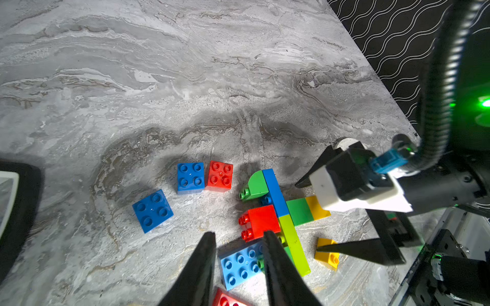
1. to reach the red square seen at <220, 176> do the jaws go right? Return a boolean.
false
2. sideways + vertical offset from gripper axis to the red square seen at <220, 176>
2.7 centimeters left; 4.7 centimeters down
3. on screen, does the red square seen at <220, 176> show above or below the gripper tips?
above
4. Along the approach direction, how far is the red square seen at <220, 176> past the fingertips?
12.0 centimeters
